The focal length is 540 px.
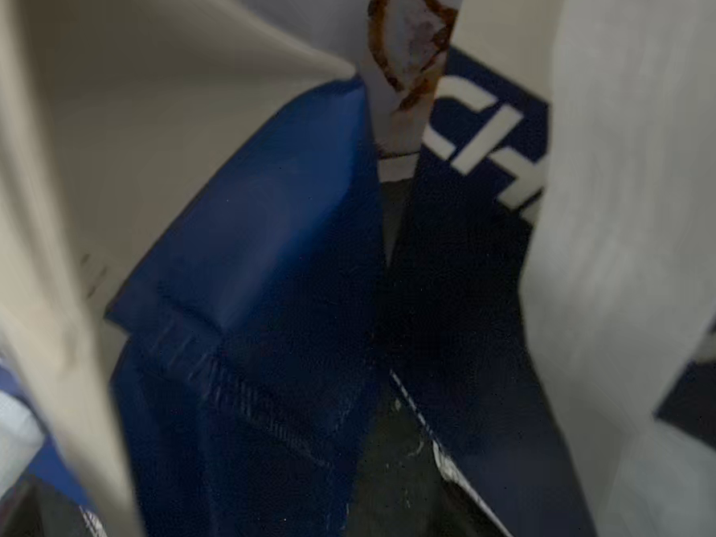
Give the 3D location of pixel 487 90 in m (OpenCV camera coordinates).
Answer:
(0.023, -0.031, 0.105)

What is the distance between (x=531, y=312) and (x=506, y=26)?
0.047 metres

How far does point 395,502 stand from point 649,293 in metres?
0.187

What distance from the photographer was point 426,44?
26.0cm

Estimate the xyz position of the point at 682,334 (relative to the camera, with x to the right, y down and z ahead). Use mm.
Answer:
(43, 8, 88)

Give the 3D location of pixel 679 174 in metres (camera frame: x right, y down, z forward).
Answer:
(0.038, -0.012, 0.077)

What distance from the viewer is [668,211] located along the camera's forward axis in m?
0.081

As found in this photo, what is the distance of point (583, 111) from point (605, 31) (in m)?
0.011

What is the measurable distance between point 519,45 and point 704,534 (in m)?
0.076

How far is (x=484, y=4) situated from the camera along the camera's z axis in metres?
0.096

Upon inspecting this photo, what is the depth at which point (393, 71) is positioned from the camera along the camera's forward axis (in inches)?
10.67

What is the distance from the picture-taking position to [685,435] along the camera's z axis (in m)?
0.095

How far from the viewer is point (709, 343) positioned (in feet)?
0.284

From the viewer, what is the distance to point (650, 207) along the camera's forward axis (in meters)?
0.082

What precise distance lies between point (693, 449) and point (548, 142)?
4.7cm

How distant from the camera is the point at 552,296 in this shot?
102mm

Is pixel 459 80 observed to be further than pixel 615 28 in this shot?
Yes

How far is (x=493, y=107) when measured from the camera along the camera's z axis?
0.346 feet
